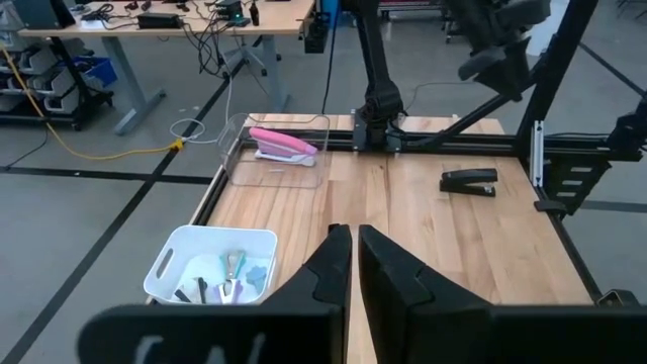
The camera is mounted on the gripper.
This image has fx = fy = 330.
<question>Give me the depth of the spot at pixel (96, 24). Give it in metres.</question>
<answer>2.12 meters from the camera.</answer>
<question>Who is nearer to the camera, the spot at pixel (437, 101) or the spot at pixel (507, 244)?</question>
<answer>The spot at pixel (507, 244) is in front.</answer>
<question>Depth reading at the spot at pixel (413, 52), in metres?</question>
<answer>Around 3.59 meters.</answer>
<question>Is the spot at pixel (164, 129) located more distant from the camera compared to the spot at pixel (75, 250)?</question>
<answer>Yes</answer>
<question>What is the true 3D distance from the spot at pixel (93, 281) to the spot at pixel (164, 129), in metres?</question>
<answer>They're about 1.41 meters apart.</answer>
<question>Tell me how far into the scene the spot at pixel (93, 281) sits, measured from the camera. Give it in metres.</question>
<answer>1.60 meters, roughly.</answer>
